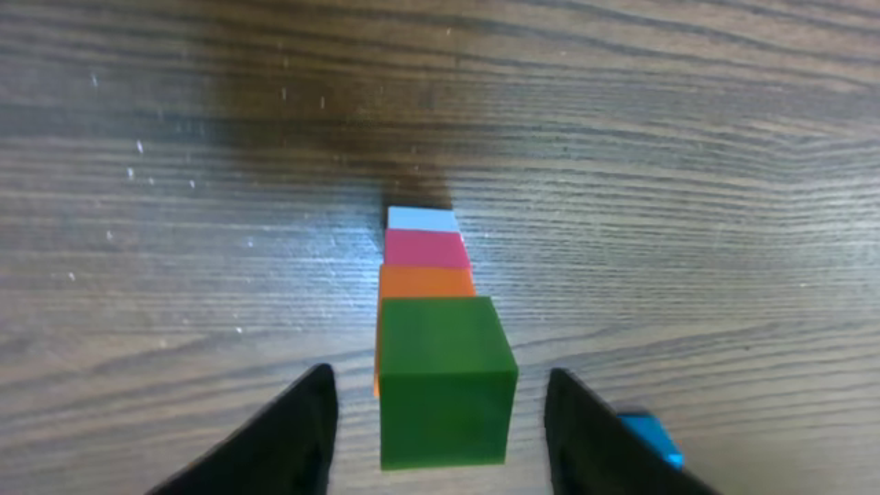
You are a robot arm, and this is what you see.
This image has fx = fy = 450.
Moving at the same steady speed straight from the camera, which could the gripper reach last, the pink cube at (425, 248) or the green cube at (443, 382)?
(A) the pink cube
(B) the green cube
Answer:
A
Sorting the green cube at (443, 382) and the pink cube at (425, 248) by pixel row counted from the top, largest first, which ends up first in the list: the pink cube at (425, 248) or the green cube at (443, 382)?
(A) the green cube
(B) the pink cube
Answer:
A
